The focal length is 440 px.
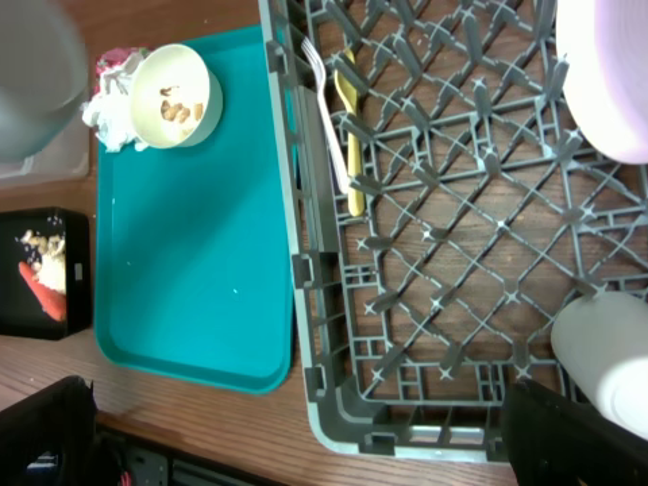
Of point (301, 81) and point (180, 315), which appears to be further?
point (180, 315)

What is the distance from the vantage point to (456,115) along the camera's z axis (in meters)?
0.401

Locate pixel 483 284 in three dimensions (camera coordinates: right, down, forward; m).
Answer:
(0.142, 0.037, 0.401)

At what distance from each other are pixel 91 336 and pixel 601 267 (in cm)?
61.4

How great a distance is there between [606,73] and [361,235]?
0.761 feet

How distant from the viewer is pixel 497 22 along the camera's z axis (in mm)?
386

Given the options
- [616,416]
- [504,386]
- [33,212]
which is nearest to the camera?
[616,416]

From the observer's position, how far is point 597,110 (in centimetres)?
30.6

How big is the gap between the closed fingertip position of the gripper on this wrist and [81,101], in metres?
0.266

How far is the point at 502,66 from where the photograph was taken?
0.384m

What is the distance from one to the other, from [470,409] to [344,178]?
0.240m

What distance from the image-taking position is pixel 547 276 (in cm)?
38.1

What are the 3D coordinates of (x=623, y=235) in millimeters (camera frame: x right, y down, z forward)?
(234, -6, 357)

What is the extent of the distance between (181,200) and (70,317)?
234 millimetres

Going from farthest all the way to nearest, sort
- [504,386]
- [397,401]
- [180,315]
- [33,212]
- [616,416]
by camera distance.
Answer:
[33,212] → [180,315] → [397,401] → [504,386] → [616,416]

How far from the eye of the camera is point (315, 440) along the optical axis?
46.8cm

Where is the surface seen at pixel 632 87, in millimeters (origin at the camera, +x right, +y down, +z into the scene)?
(201, -102, 297)

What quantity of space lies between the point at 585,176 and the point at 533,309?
0.118m

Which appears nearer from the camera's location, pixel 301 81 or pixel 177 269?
pixel 301 81

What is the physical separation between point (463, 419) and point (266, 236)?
268mm

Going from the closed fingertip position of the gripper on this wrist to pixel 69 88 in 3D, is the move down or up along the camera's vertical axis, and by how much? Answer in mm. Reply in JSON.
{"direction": "up", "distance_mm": 132}

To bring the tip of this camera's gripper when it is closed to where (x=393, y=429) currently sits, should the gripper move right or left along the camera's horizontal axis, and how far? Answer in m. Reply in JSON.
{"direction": "right", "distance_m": 0.063}

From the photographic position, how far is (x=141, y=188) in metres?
0.567

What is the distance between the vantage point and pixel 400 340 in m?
0.426

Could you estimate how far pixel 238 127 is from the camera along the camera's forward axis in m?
0.508

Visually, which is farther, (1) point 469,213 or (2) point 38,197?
(2) point 38,197

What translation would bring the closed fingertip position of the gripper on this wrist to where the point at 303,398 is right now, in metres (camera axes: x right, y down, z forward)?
(-0.017, 0.135, 0.380)
